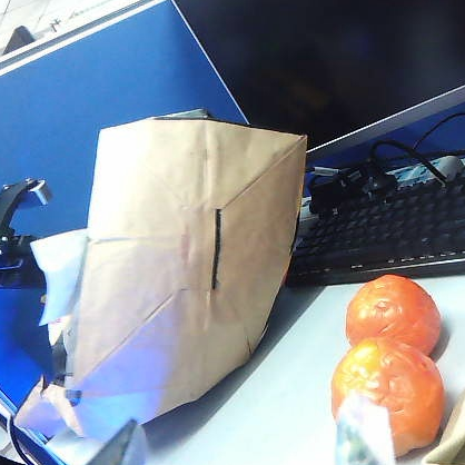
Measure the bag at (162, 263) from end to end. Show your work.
True span ~ 28.3 cm
Edge pixels: (147, 419), (177, 119)
Span in pixels = sqrt((177 - 147)**2 + (419 - 119)**2) = 301 px
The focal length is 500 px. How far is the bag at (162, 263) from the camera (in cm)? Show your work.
Distance from the camera = focal length * true span / span in pixels = 500 * 28.3 / 301 = 47.0 cm
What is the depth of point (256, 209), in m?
0.505
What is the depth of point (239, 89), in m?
0.645
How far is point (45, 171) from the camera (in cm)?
72.6
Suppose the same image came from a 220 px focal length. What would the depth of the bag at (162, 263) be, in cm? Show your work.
Distance from the camera = focal length * true span / span in pixels = 220 * 28.3 / 301 = 20.7 cm
